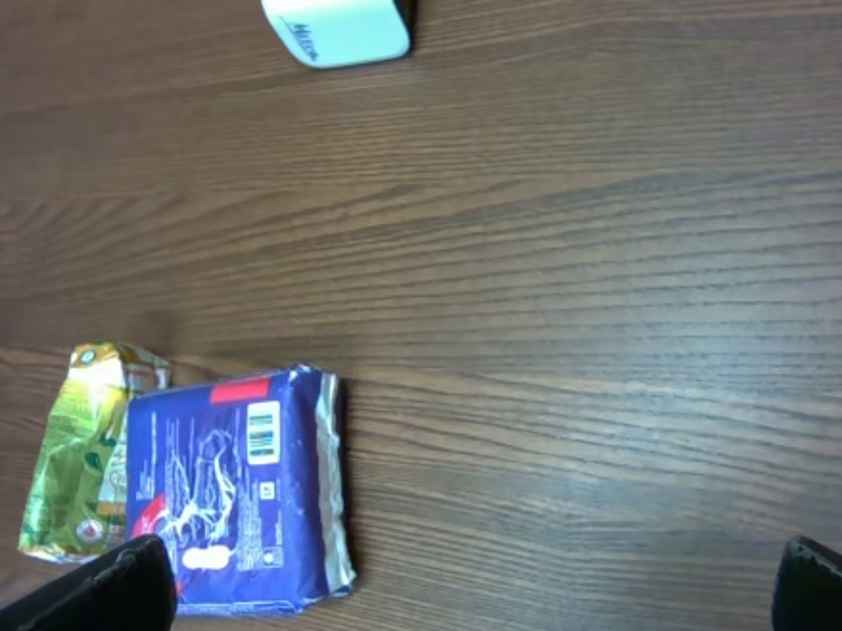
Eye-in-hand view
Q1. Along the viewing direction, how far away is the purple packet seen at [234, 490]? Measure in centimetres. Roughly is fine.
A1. Around 33 cm.

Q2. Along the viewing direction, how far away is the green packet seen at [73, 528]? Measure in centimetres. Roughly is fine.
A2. Around 38 cm.

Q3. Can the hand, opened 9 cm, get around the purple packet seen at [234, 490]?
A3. No.

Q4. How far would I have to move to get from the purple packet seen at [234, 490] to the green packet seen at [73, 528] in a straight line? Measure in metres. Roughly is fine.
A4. Around 0.14 m.

